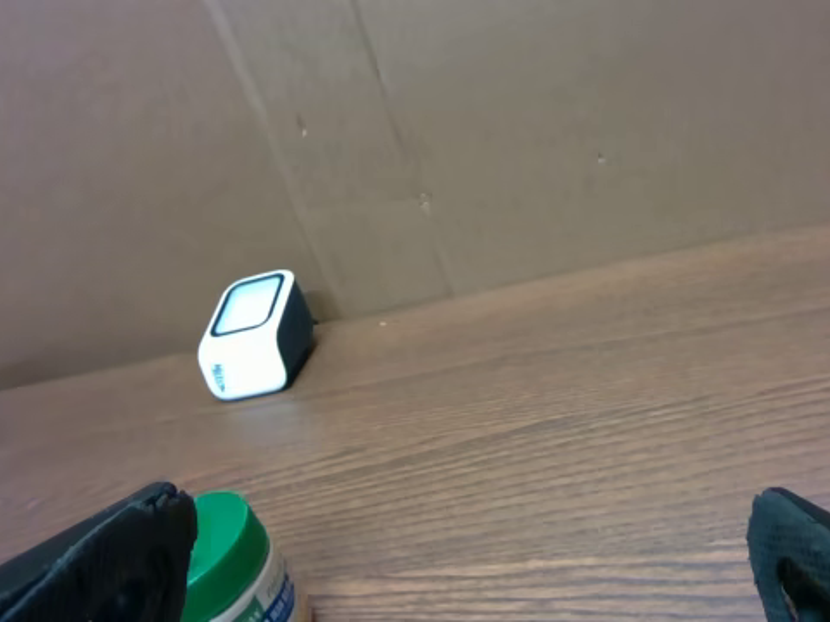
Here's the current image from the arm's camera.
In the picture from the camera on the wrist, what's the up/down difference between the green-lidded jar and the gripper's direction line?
Down by 14.8 centimeters
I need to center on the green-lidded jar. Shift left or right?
Left
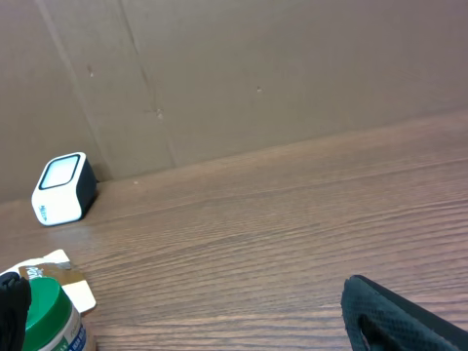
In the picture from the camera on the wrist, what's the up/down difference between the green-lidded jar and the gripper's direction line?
Down by 14.8 centimeters
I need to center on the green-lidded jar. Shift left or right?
Left
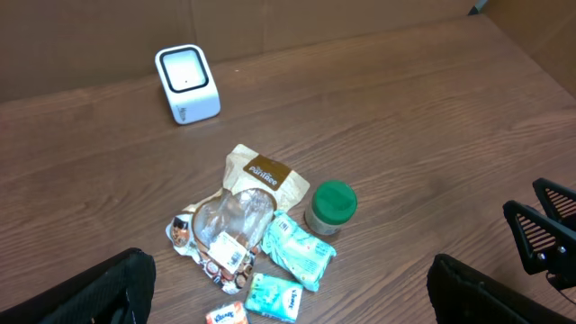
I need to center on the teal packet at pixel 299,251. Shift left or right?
Right
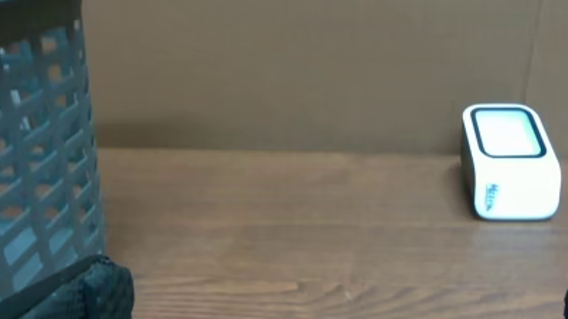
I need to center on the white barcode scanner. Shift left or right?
Right
